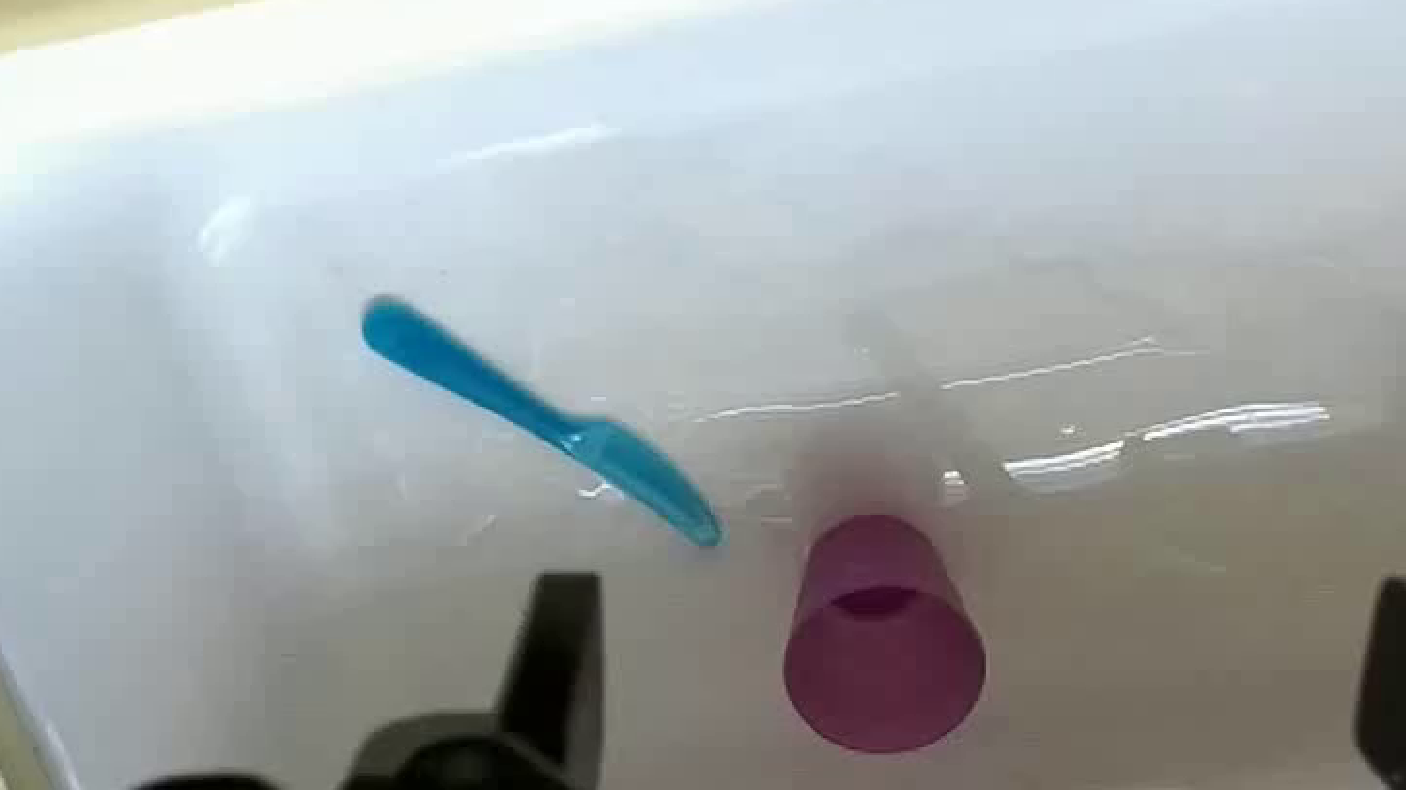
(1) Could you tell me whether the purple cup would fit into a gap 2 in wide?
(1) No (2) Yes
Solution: 1
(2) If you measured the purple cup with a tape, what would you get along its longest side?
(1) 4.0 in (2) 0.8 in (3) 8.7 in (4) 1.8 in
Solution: 1
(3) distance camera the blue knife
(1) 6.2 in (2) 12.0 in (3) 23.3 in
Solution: 3
